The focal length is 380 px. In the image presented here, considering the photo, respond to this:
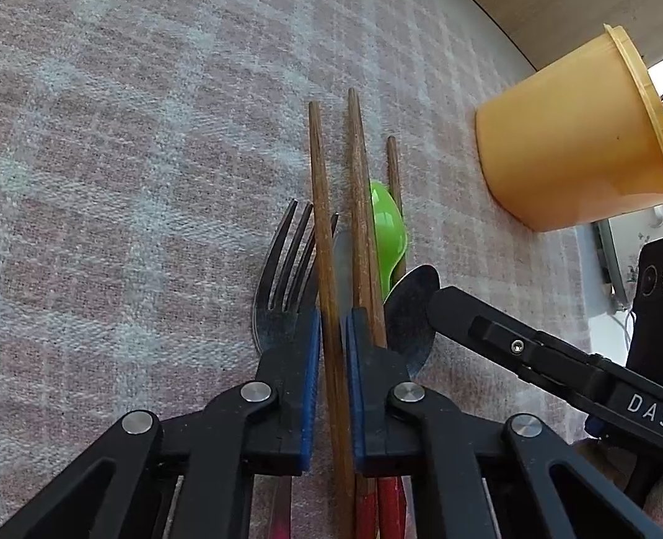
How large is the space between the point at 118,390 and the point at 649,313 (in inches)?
9.49

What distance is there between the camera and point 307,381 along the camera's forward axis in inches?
3.37

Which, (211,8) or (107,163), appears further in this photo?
(211,8)

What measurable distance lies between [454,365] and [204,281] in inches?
5.45

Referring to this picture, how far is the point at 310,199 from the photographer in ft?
0.50

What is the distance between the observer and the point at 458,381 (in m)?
0.19

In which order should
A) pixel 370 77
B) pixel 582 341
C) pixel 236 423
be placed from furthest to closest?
pixel 582 341, pixel 370 77, pixel 236 423

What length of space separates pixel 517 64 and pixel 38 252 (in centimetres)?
57.1

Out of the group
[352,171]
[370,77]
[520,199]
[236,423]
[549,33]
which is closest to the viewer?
[236,423]

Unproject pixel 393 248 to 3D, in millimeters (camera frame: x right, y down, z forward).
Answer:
(26, -9, 161)

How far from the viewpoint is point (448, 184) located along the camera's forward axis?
22.2 centimetres

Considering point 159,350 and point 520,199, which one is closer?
point 159,350

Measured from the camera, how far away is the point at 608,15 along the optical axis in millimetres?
376

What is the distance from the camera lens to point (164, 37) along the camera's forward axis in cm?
11.8

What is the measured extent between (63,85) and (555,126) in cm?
26.4

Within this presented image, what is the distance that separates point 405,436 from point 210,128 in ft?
0.39

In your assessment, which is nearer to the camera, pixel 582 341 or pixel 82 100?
pixel 82 100

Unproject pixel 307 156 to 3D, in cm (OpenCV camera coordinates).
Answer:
(-1.0, -4.7, 15.4)

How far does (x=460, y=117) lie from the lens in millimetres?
253

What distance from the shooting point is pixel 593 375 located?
4.07 inches

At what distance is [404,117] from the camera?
8.13 inches

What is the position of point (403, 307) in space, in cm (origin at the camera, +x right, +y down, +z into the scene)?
(2.8, 1.5, 14.9)
